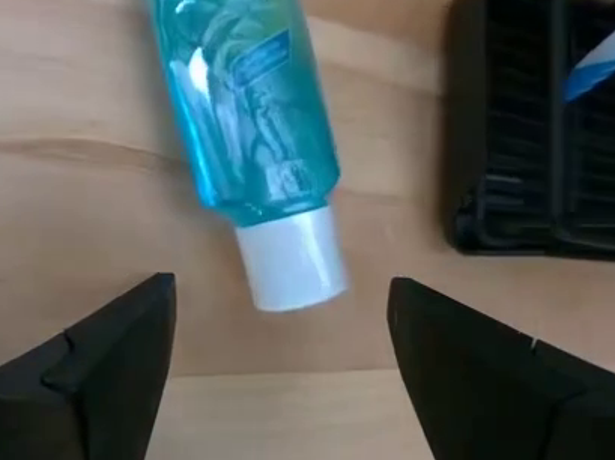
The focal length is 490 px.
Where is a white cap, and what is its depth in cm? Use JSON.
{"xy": [289, 245], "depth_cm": 10.3}
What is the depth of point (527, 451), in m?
0.063
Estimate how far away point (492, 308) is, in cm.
14.7
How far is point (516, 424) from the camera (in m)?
0.064
